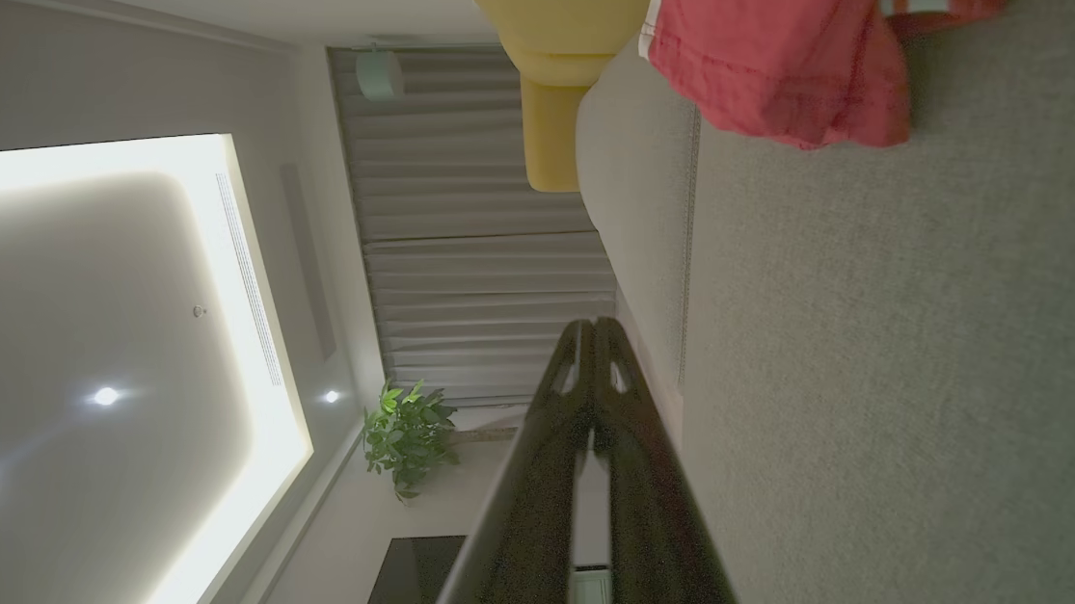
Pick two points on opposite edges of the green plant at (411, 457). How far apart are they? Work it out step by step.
Real size: about 75.0 cm
Edge pixels: (408, 393), (414, 496)
Size in pixels = sqrt((414 - 408)^2 + (496 - 393)^2) = 103 px
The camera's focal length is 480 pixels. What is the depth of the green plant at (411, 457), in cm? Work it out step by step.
Distance from the camera = focal length * real size / size in pixels = 480 * 75.0 / 103 = 349.5 cm
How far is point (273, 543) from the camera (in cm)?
295.9
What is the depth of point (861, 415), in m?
0.18
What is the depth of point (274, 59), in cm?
307.1
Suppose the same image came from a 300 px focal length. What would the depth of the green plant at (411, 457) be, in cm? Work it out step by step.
Distance from the camera = focal length * real size / size in pixels = 300 * 75.0 / 103 = 218.4 cm
